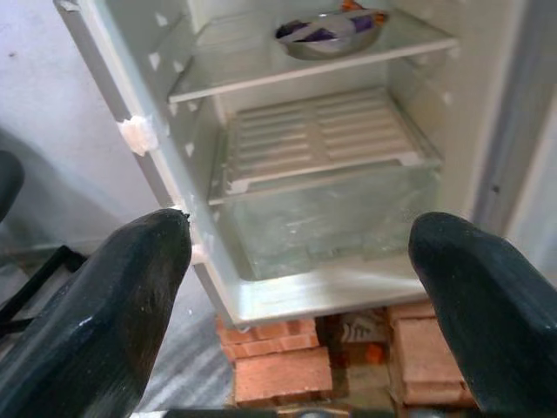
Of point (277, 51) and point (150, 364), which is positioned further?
point (277, 51)

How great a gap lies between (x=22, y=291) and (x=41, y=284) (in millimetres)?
56

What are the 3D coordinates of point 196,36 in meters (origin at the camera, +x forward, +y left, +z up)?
(0.616, 0.146, 0.297)

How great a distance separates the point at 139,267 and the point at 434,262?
0.068 m

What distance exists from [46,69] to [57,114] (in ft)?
0.351

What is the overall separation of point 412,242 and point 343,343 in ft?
2.605

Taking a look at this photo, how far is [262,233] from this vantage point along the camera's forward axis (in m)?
0.639

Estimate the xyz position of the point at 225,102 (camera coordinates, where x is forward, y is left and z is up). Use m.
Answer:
(0.737, 0.113, 0.218)

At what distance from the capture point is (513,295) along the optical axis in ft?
0.203

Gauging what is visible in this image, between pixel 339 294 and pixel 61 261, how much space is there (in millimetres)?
922

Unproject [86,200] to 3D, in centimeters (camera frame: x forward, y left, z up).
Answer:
(101.8, 55.5, 2.0)

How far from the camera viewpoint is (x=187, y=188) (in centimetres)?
48.7

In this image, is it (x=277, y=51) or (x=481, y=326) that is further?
(x=277, y=51)

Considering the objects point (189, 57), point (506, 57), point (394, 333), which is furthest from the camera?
point (394, 333)

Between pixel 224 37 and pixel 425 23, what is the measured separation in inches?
12.06

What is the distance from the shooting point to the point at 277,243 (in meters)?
0.660

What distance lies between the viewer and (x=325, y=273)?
0.701m

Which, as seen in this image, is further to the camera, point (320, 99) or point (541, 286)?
point (320, 99)

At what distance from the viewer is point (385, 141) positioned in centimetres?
57.3

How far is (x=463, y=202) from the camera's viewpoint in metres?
0.510

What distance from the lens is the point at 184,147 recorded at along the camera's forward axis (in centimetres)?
49.2

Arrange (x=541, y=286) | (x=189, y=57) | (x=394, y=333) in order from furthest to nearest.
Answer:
(x=394, y=333) → (x=189, y=57) → (x=541, y=286)

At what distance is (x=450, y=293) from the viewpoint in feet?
0.264
